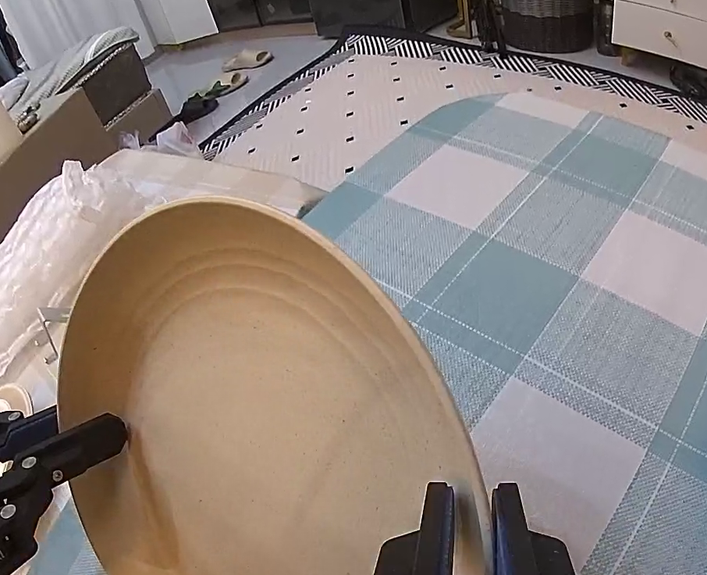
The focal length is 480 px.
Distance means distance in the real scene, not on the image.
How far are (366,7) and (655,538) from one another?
263.9cm

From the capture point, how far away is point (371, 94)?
1.81 metres

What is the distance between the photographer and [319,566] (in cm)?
14.8

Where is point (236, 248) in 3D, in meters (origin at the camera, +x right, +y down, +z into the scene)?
(-0.037, -0.013, 0.149)

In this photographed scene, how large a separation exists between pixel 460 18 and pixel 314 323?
8.362 ft

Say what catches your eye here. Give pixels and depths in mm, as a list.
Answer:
- plate (274, 435): 156 mm

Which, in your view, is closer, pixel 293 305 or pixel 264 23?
pixel 293 305

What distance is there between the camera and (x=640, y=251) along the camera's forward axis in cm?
29.9

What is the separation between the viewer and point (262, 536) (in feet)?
0.53

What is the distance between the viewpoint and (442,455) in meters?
0.12

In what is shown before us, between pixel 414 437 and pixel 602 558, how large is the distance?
0.16m

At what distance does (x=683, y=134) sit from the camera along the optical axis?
1250 mm

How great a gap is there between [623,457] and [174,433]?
227mm

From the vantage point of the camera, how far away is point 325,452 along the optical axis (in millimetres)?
146

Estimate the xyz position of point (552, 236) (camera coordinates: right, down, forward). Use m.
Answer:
(0.142, -0.041, 0.328)

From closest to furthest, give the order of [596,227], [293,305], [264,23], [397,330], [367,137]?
[397,330], [293,305], [596,227], [367,137], [264,23]

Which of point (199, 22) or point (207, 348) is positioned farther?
point (199, 22)

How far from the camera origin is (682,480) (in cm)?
19.9
